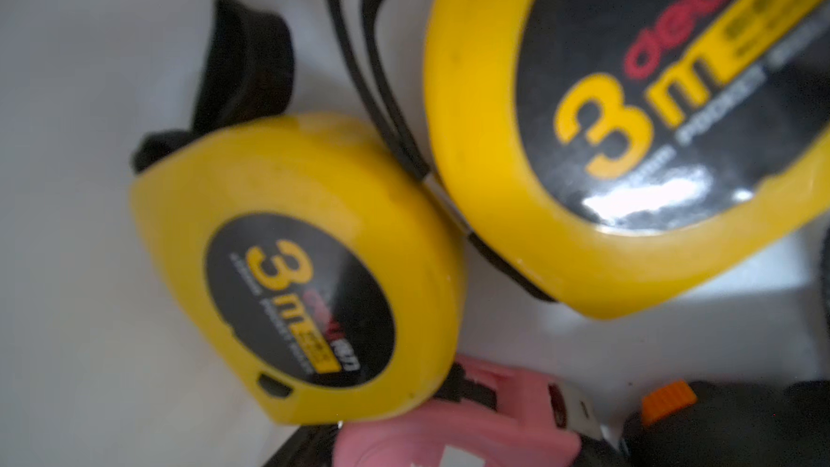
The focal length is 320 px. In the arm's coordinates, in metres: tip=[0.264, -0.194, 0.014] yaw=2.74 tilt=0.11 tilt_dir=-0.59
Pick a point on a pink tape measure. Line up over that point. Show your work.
Pink tape measure: at (440, 464)
Going straight down, the gripper lands at: (446, 424)
Gap right in the image ≈ 0.000 m
Gap up in the image ≈ 0.014 m, after correcting for the viewing angle (in raw pixels, the point is below the landing spot)
Image right, in the arm's axes = (cos(yaw), sin(yaw)) = (cos(2.74), sin(2.74)) = (-0.920, 0.391)
Image up, in the arm's axes = (-sin(yaw), cos(yaw)) = (-0.391, -0.920)
Move = gap right * image right + gap up * image up = 0.000 * (-0.920, 0.391) + 0.014 * (-0.391, -0.920) = (-0.005, -0.013) m
Goal = tip + move = (0.264, -0.194) + (-0.005, -0.013) = (0.259, -0.207) m
Length of the move = sqrt((-0.005)^2 + (-0.013)^2) = 0.014 m
Lined up before moving (within 0.02 m)? 0.014 < 0.02, so yes
